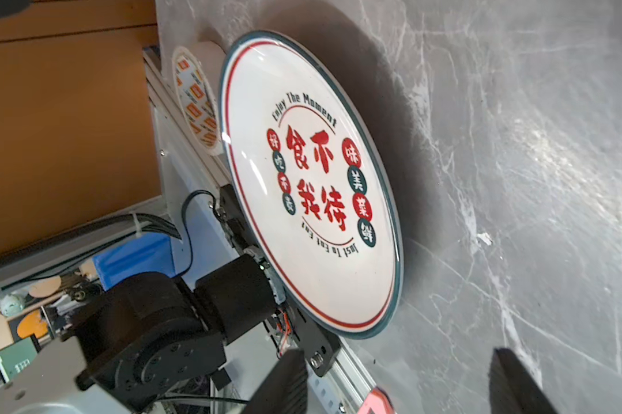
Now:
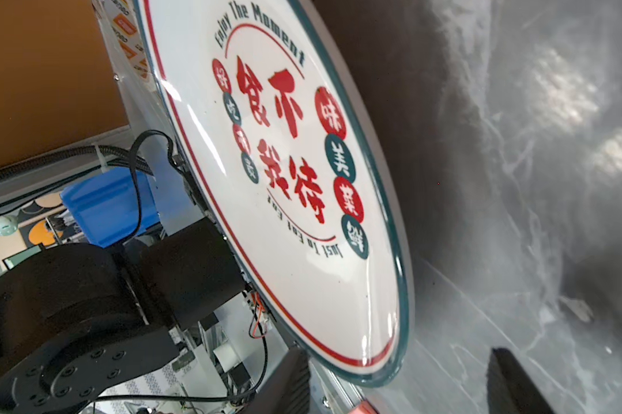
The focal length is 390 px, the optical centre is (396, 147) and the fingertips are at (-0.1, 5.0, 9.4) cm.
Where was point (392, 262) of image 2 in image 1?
[391, 242]
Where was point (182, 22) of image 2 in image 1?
[249, 107]
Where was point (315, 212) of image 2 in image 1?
[339, 223]
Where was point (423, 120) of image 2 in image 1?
[403, 150]
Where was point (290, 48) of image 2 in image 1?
[327, 117]
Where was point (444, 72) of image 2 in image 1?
[411, 124]
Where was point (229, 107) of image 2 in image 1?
[277, 161]
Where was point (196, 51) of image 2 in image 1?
[257, 124]
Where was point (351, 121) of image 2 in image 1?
[368, 152]
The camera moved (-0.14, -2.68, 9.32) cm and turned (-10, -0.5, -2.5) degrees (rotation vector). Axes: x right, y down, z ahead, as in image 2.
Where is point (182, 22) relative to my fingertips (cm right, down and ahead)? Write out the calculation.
Match in image 1: (249, 107)
Lens distortion: small
With the camera's turn undone = (249, 107) rotated by (10, 0.5, 2.5) degrees = (251, 30)
Parallax in x = 251 - 182 = 69 px
Pixels from centre = 251 - 396 = -145 px
Depth = (focal length * move right - pixels from centre * move ahead) / parallax = (390 * (-0.14) - (-145) * 9.32) / 69 = (-54.6 - (-1351.4)) / 69 = 1296.8 / 69 = 18.8 cm
Right of the camera ~ -10.3 cm
Down from the camera ~ -5.6 cm
Offset = (right, down, depth) - fingertips = (-10.3, -5.6, 18.8) - (-0.1, 5.0, 9.4) = (-10.2, -10.6, 9.4) cm
Between the fingers? no
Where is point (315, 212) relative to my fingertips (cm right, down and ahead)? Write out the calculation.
Match in image 1: (339, 223)
Lens distortion: small
With the camera's turn undone = (339, 223) rotated by (10, 0.5, 2.5) degrees = (342, 152)
Parallax in y = 152 - 212 = -60 px
Pixels from centre = 152 - 147 = 5 px
Depth = (focal length * move down - pixels from centre * move ahead) / parallax = (390 * (-2.68) - 5 * 9.32) / (-60) = (-1045.2 - 46.6) / (-60) = -1091.8 / (-60) = 18.2 cm
Right of the camera = (x - centre x) * depth / focal length = (315 - 396) * 18.2 / 390 = -3.8 cm
Down from the camera = (y - centre y) * depth / focal length = (212 - 147) * 18.2 / 390 = 3.0 cm
Offset = (right, down, depth) - fingertips = (-3.8, 3.0, 18.2) - (-0.1, 5.0, 9.4) = (-3.7, -2.0, 8.8) cm
Between the fingers? no
